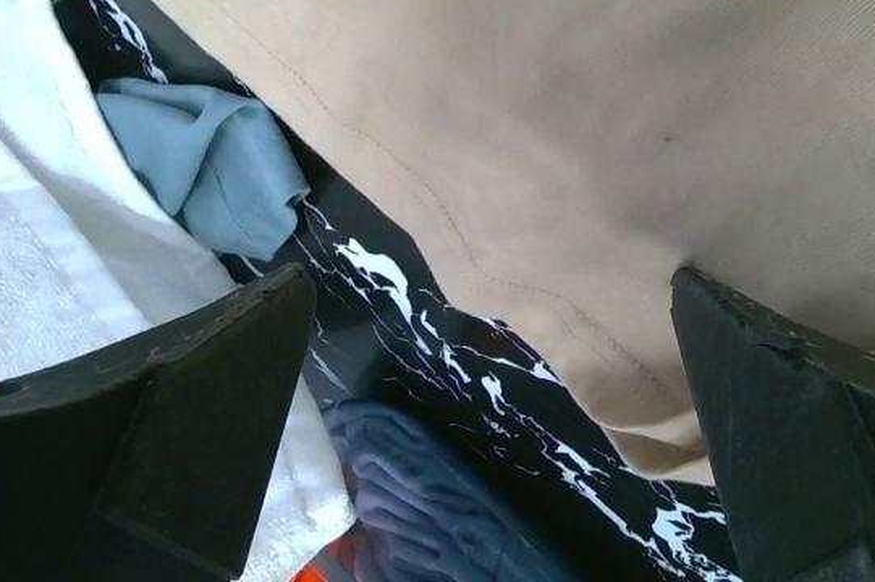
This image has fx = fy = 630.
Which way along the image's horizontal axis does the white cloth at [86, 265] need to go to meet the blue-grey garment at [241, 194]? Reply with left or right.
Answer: right
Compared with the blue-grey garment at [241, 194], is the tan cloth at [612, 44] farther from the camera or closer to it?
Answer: closer
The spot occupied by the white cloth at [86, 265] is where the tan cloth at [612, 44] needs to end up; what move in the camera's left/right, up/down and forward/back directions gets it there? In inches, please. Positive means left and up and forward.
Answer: [7.6, -2.3, 5.2]
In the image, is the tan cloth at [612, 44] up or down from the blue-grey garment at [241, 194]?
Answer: up
